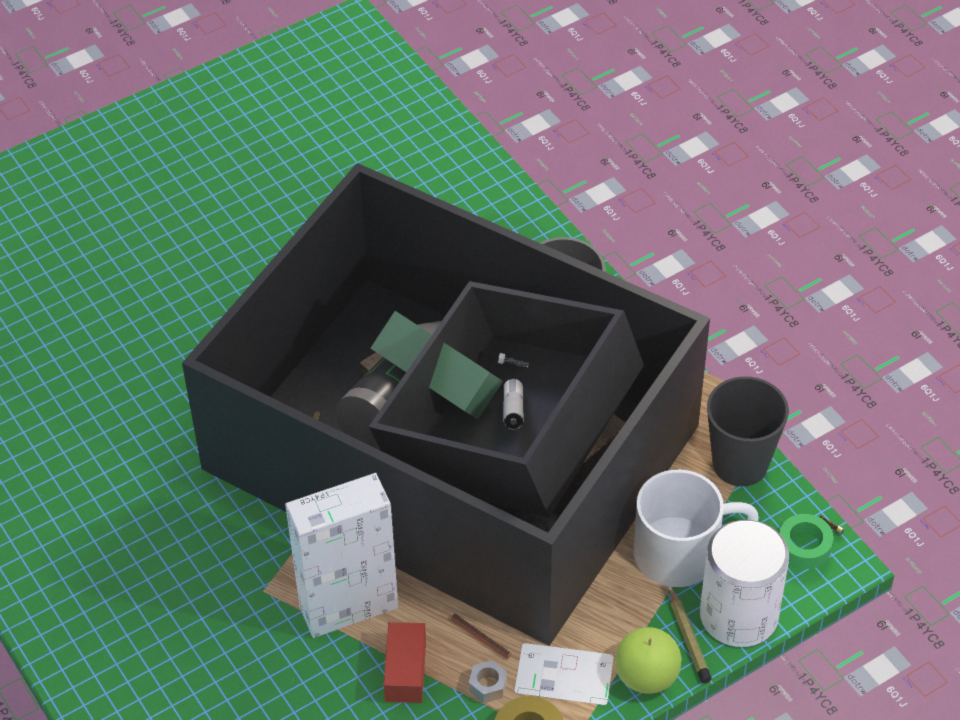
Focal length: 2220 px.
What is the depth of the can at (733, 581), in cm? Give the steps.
Physical span ≈ 7.1 cm
Opposite edges: (704, 578), (783, 588)
Apparent span = √((783 - 704)² + (588 - 578)²) = 80 px
Distance = focal length · physical span / apparent span = 2220 · 7.1 / 80 = 197.0 cm
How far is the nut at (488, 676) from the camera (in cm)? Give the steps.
Physical span ≈ 3.7 cm
Opposite edges: (488, 661), (488, 701)
Apparent span = 701 - 661 = 40 px
Distance = focal length · physical span / apparent span = 2220 · 3.7 / 40 = 205.3 cm
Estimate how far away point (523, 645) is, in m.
2.079
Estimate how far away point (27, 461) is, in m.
2.221
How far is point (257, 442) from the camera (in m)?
2.108
